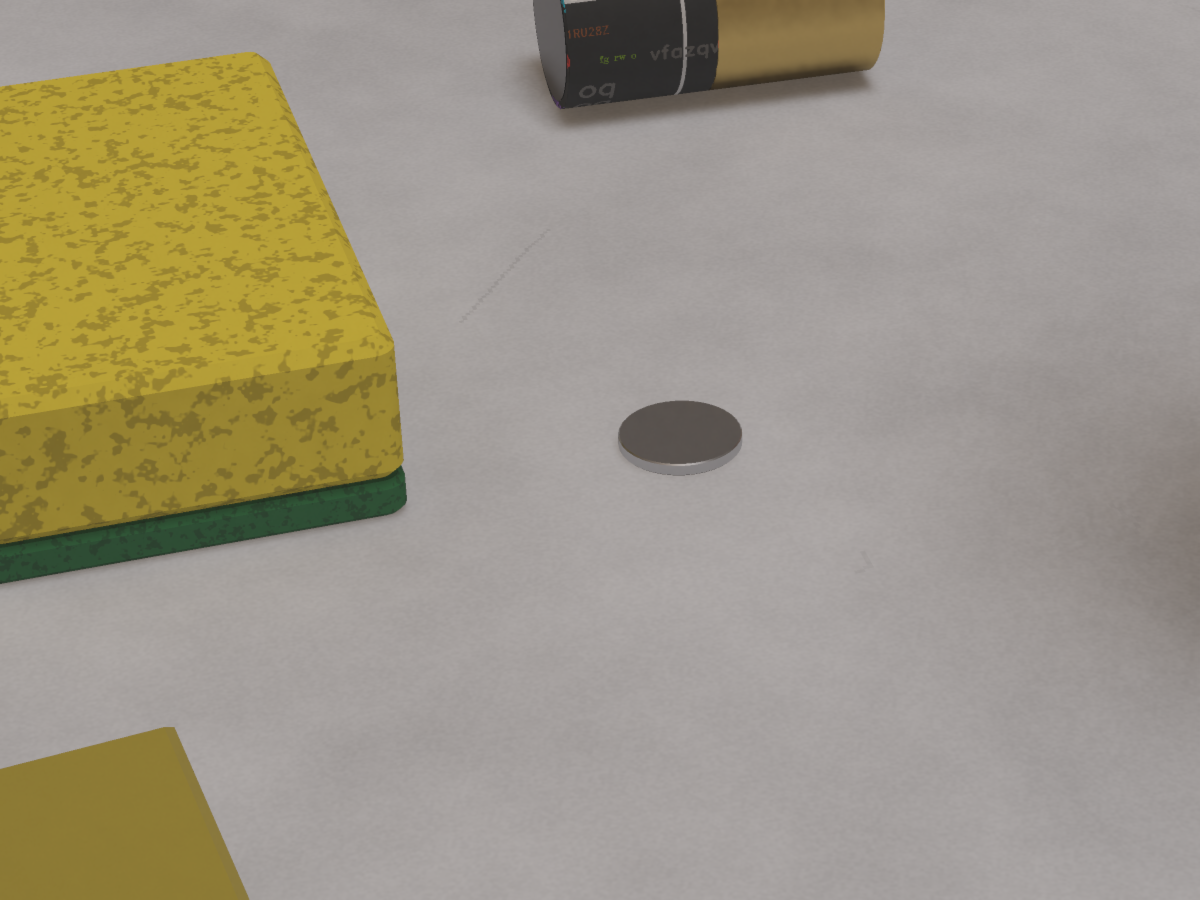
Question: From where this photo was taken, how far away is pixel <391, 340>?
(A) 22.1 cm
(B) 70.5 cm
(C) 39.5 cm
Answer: C

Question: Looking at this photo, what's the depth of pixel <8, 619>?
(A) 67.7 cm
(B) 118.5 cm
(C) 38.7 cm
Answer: C

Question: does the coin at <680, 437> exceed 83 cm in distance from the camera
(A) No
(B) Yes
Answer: A

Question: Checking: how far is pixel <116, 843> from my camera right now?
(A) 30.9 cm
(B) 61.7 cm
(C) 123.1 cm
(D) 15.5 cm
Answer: A

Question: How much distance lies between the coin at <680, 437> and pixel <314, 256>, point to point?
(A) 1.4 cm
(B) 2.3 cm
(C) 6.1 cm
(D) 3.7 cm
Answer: C

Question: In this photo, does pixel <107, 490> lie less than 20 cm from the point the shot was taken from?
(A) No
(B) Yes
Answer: A

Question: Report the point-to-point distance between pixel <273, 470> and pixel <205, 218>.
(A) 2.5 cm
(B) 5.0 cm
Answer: B

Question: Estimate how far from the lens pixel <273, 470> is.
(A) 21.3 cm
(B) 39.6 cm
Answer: B

